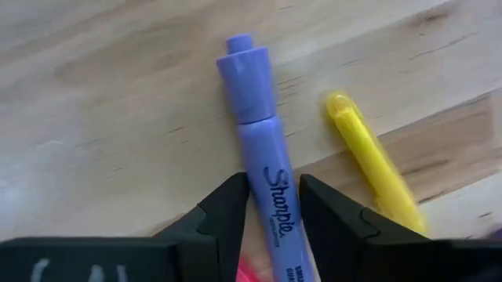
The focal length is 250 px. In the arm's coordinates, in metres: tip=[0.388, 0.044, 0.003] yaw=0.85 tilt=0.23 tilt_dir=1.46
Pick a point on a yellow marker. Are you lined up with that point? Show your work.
Yellow marker: at (373, 164)
Spot straight below the gripper: (276, 187)
Error right in the picture ≈ 0.038 m
Error up in the picture ≈ 0.012 m
Picture right, in the arm's axes = (cos(yaw), sin(yaw)) = (cos(0.85), sin(0.85)) = (0.660, 0.751)
Picture up, in the arm's axes = (-sin(yaw), cos(yaw)) = (-0.751, 0.660)
Move = error right * picture right + error up * picture up = 0.038 * (0.660, 0.751) + 0.012 * (-0.751, 0.660) = (0.016, 0.036) m
New position = tip + move = (0.388, 0.044) + (0.016, 0.036) = (0.404, 0.080) m
Distance to move = sqrt(0.016^2 + 0.036^2) = 0.039 m
Lined up (within 0.02 m)? 0.039 >= 0.02, so no
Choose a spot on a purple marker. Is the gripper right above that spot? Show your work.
Purple marker: at (264, 168)
Spot straight below the gripper: (276, 187)
Error right in the picture ≈ -0.008 m
Error up in the picture ≈ 0.014 m
Picture right, in the arm's axes = (cos(yaw), sin(yaw)) = (cos(0.85), sin(0.85)) = (0.660, 0.751)
Picture up, in the arm's axes = (-sin(yaw), cos(yaw)) = (-0.751, 0.660)
Move = error right * picture right + error up * picture up = -0.008 * (0.660, 0.751) + 0.014 * (-0.751, 0.660) = (-0.016, 0.003) m
New position = tip + move = (0.388, 0.044) + (-0.016, 0.003) = (0.372, 0.047) m
Distance to move = sqrt((-0.016)^2 + 0.003^2) = 0.016 m
Lined up (within 0.02 m)? 0.016 < 0.02, so yes
